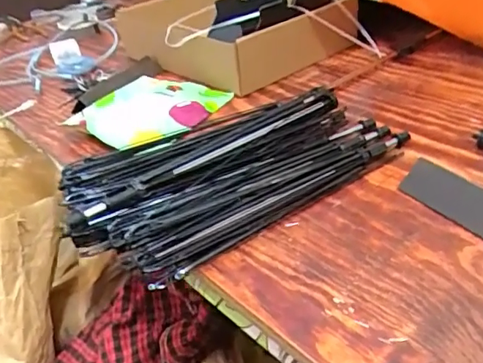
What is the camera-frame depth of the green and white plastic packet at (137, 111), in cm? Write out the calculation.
Edges: (62, 123), (233, 94)
Actual span parallel to the image plane ≈ 24.3 cm
Apparent span = √((233 - 62)² + (123 - 94)²) = 173 px
Focal length ≈ 510 px
Distance from the camera = focal length · actual span / apparent span = 510 · 24.3 / 173 = 71.6 cm
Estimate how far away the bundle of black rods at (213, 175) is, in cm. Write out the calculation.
Edges: (72, 239), (410, 136)
Actual span parallel to the image plane ≈ 36.5 cm
Apparent span = √((410 - 72)² + (239 - 136)²) = 353 px
Distance from the camera = focal length · actual span / apparent span = 510 · 36.5 / 353 = 52.7 cm
